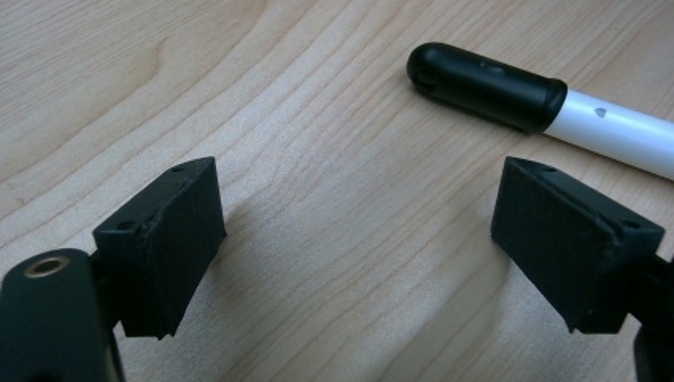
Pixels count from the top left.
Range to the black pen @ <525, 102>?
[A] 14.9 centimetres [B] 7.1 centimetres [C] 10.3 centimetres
C

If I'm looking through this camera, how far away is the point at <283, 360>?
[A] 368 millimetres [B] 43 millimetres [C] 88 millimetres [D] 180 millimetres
C

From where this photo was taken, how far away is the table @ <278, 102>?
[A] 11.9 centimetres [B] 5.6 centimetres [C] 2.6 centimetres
A

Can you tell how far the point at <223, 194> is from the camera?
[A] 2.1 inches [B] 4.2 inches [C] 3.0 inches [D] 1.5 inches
B

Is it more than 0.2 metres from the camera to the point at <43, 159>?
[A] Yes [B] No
B

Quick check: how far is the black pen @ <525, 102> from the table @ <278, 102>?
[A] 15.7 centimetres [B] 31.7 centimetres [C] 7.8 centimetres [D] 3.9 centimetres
C

